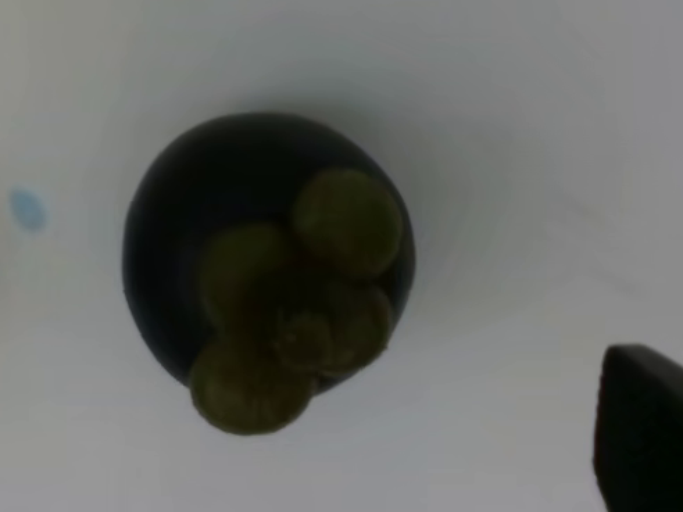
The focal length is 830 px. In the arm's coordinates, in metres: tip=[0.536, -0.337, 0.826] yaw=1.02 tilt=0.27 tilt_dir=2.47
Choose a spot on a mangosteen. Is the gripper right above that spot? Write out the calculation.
Mangosteen: at (264, 264)
Where the gripper would land: (267, 326)
Offset right in the picture ≈ 0.000 m
Offset up in the picture ≈ 0.010 m
Picture right, in the arm's axes = (cos(yaw), sin(yaw)) = (cos(1.02), sin(1.02)) = (0.523, 0.852)
Picture up, in the arm's axes = (-sin(yaw), cos(yaw)) = (-0.852, 0.523)
Move = offset right * picture right + offset up * picture up = 0.000 * (0.523, 0.852) + 0.010 * (-0.852, 0.523) = (-0.009, 0.005) m
Goal = tip + move = (0.536, -0.337) + (-0.009, 0.005) = (0.527, -0.332) m
Length of the move = sqrt((-0.009)^2 + 0.005^2) = 0.010 m
Lined up (within 0.02 m)? 0.010 < 0.02, so yes
